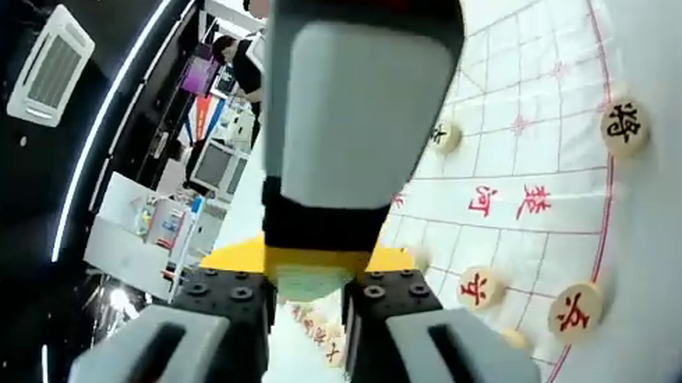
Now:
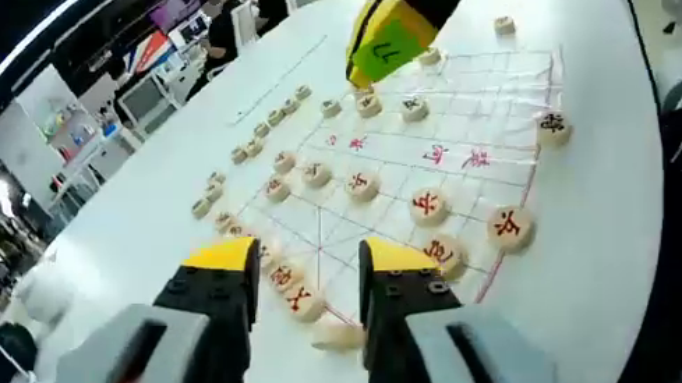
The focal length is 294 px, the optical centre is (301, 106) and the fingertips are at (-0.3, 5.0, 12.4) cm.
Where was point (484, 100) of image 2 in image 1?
[524, 99]
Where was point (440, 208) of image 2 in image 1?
[493, 292]
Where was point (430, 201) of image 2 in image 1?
[480, 285]
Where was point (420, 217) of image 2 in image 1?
[471, 307]
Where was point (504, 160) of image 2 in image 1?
[568, 196]
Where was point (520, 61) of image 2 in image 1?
[551, 14]
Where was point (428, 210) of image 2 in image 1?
[479, 299]
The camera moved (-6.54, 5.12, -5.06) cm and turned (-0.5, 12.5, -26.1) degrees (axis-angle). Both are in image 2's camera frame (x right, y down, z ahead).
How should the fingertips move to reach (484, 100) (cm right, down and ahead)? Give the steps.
Same point in image 1: (524, 99)
Lens distortion: too large to triangulate
Depth by eye ≈ 21.7 cm
Right of the camera ≈ 15.7 cm
Down from the camera ≈ -0.5 cm
From the fingertips = (right, down, depth) − fingertips = (15.7, -0.5, 21.7) − (-0.3, 5.0, 12.4) = (16.0, -5.5, 9.3) cm
Would closing now pinch that exact spot? no
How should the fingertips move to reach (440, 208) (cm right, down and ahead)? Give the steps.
Same point in image 1: (493, 292)
Lens distortion: significant, but it mostly cancels in the depth
Corrected for the turn = (493, 292) rotated by (0.5, -12.5, 26.1) degrees = (325, 321)
Shift in x = 325 − 440 = -115 px
Pixels from centre = 325 − 301 = 24 px
Depth = (focal length × move right − pixels from centre × move ahead) ÷ shift = (294 × (-6.54) − 24 × (-5.06)) ÷ (-115) = (-1922.76 − (-121.44)) ÷ (-115) = -1801.32 ÷ (-115) = 15.7 cm
Right of the camera ≈ 8.4 cm
Down from the camera ≈ 6.2 cm
From the fingertips = (right, down, depth) − fingertips = (8.4, 6.2, 15.7) − (-0.3, 5.0, 12.4) = (8.7, 1.2, 3.3) cm
Would closing now pinch that exact spot? no
